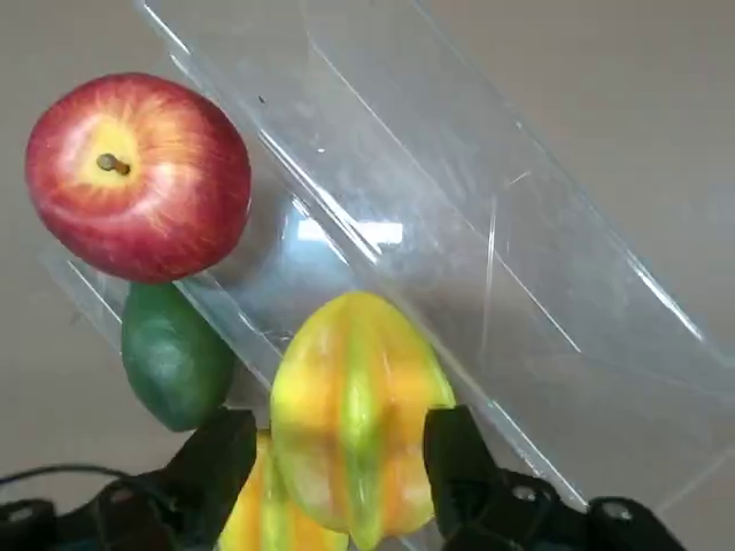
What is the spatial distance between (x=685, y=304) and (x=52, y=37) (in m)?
0.47

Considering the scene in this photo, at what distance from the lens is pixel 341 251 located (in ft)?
1.01

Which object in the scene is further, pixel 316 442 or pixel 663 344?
pixel 663 344

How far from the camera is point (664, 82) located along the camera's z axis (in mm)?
297

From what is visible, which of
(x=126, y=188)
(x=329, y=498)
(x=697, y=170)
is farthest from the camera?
(x=697, y=170)

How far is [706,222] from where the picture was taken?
30.0 cm

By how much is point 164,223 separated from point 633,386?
31.0cm

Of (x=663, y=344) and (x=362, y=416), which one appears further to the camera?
(x=663, y=344)

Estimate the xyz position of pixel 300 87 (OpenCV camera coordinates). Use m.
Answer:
(-0.048, -0.132, 0.303)

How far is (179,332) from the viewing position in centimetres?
23.2

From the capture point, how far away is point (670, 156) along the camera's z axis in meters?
0.30

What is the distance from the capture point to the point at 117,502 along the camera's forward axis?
0.294ft

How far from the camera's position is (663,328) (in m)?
0.30

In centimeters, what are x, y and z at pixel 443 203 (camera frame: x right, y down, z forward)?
(5.0, -5.2, 30.4)

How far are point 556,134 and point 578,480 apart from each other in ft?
0.79

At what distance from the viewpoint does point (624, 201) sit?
0.30 m

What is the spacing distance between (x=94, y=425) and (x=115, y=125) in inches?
10.07

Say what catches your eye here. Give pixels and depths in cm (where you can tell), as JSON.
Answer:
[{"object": "clear tiered display rack", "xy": [482, 264]}, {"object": "ridged yellow-orange star fruit", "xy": [357, 426], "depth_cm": 15.6}]
